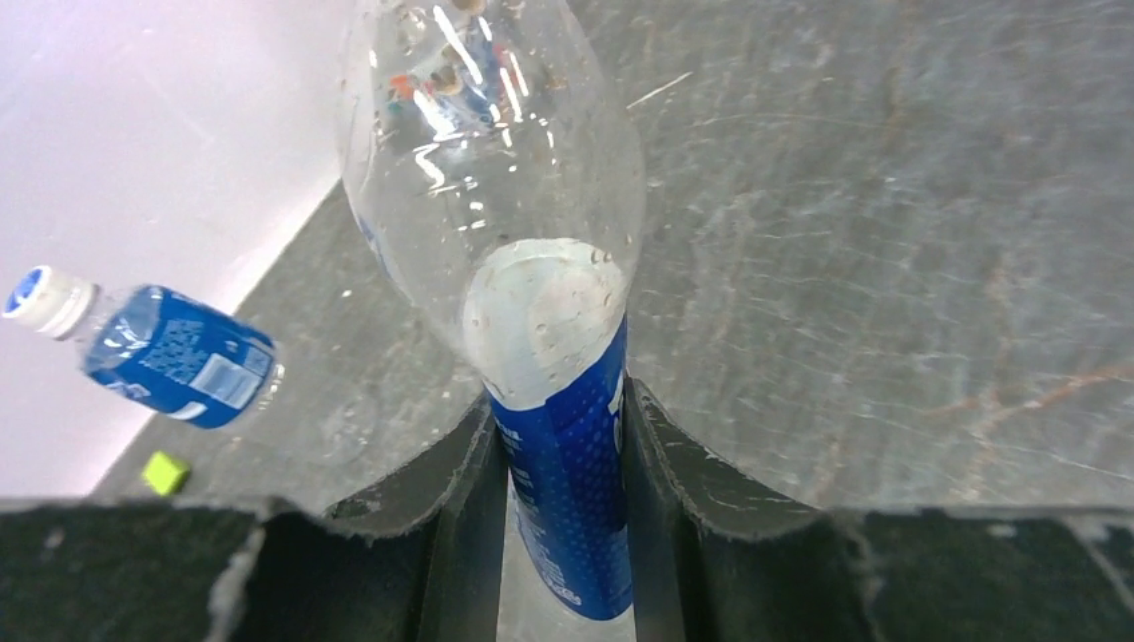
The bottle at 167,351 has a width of 6.1 cm.
